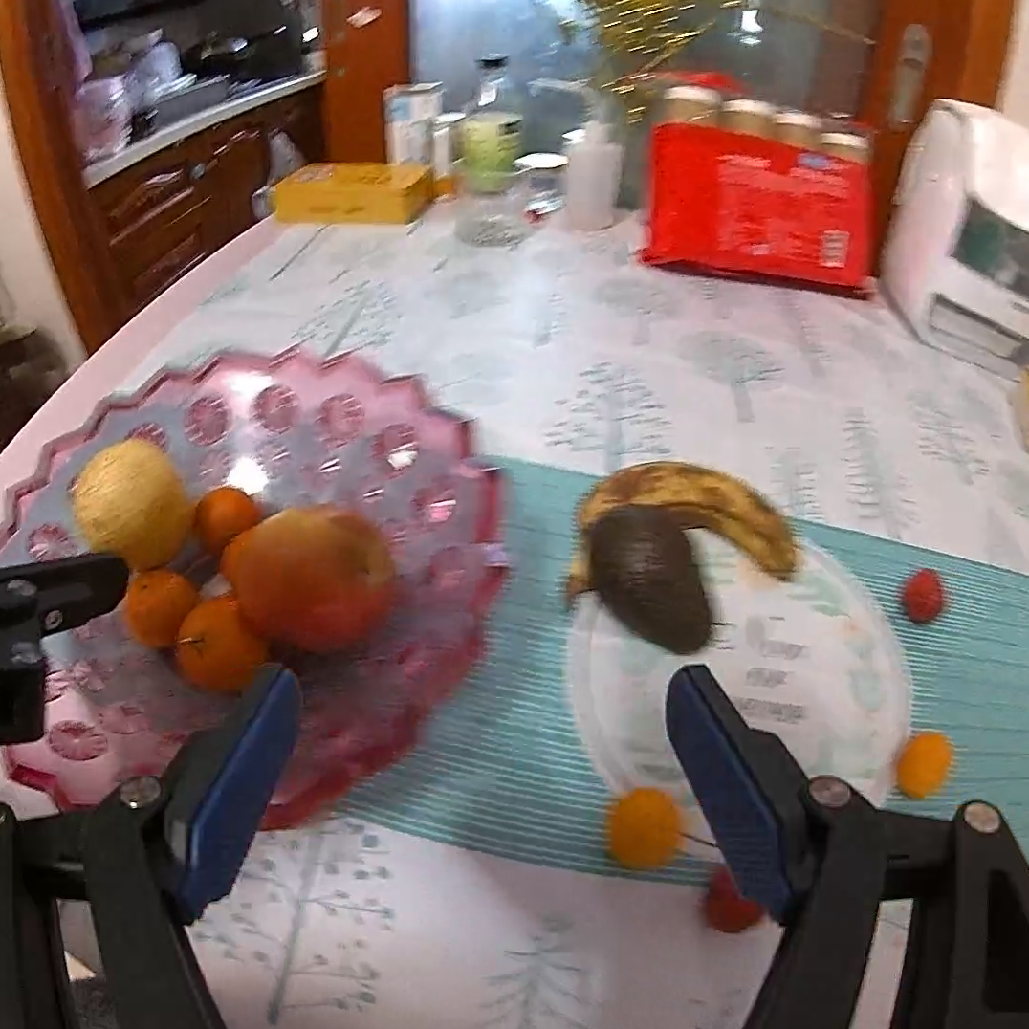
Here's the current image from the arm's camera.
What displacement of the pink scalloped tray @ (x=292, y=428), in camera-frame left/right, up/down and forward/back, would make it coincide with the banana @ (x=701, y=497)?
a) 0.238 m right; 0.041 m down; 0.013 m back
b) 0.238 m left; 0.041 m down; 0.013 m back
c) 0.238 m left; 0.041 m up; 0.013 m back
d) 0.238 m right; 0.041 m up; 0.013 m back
a)
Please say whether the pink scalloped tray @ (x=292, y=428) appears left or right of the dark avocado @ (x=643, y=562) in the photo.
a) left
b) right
a)
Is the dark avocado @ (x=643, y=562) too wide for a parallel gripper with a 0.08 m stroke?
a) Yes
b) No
b)
